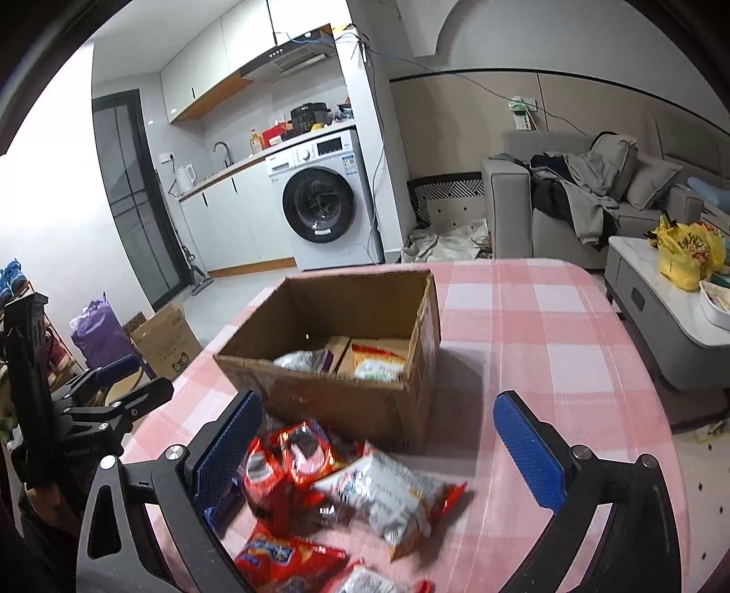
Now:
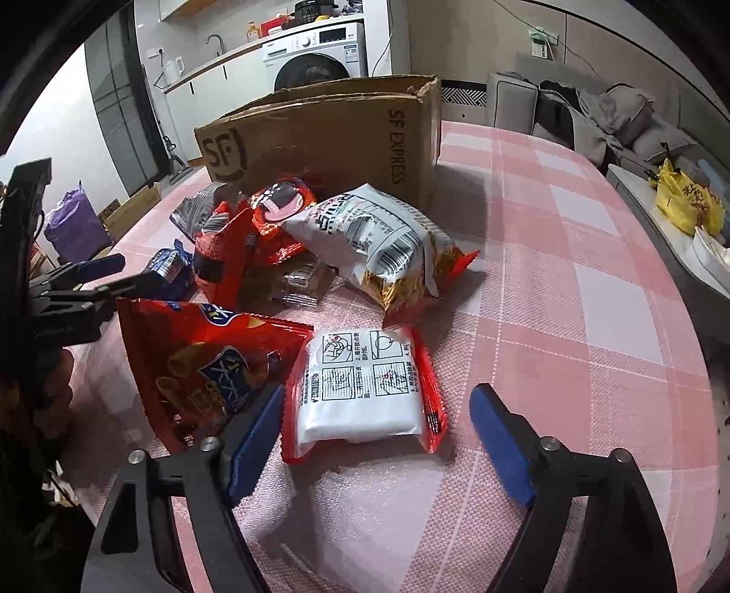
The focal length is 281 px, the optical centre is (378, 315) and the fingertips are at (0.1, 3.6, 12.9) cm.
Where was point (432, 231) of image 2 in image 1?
[423, 496]
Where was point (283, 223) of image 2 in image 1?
[312, 482]
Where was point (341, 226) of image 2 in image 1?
[356, 505]
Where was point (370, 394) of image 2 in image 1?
out of view
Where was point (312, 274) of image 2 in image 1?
[339, 510]
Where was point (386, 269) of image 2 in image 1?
[389, 535]
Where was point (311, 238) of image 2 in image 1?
[335, 500]
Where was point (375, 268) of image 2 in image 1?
[382, 533]
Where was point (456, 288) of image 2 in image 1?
[447, 515]
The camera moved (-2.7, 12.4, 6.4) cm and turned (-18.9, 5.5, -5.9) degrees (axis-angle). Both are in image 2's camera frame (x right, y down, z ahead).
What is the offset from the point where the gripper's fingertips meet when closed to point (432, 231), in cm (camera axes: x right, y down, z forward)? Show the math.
Match in image 1: (423, 496)
Lens distortion: too large to triangulate
Estimated depth ≈ 15.6 cm
Right of the camera ≈ 3.2 cm
Down from the camera ≈ -4.9 cm
From the fingertips = (right, down, depth) − fingertips = (3.2, -4.9, 15.6) − (0.1, 3.6, 12.9) = (3.1, -8.5, 2.7) cm
Would closing now pinch that exact spot? no
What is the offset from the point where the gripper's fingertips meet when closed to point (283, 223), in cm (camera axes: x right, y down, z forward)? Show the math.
Match in image 1: (312, 482)
Lens distortion: too large to triangulate
Estimated depth ≈ 16.5 cm
Right of the camera ≈ -6.1 cm
Down from the camera ≈ -5.9 cm
From the fingertips = (right, down, depth) − fingertips = (-6.1, -5.9, 16.5) − (0.1, 3.6, 12.9) = (-6.2, -9.5, 3.6) cm
Would closing now pinch that exact spot? no
